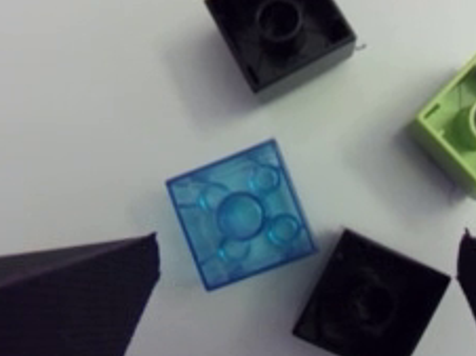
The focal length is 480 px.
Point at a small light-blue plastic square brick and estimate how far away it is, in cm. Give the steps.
Position in the image: (234, 199)
Edges: (220, 161), (262, 271)
Size in the image = √((262 − 220)² + (271 − 161)²) = 118 px
Physical size ≈ 3.1 cm
Distance = focal length × physical size / size in the image = 480 × 3.1 / 118 = 12.6 cm
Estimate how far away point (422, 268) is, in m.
0.116
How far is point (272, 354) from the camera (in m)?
0.135
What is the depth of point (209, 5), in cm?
12.8
